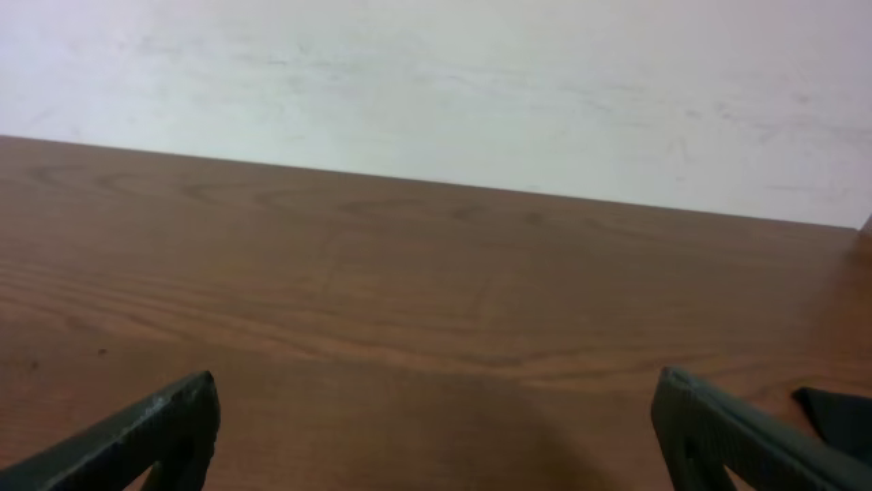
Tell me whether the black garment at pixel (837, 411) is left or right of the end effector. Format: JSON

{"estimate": "right"}

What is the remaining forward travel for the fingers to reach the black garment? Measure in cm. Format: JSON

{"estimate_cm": 16.4}

